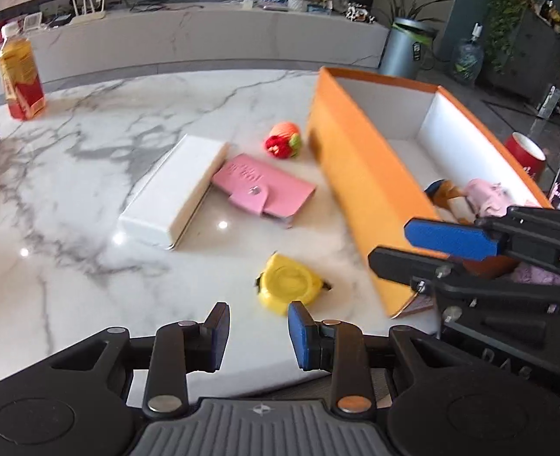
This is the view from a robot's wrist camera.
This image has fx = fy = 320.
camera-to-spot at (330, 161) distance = 37.9cm
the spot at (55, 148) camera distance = 36.7cm
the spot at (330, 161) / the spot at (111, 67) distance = 158.3cm
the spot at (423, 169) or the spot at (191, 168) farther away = The spot at (423, 169)
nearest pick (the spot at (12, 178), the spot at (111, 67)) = The spot at (12, 178)
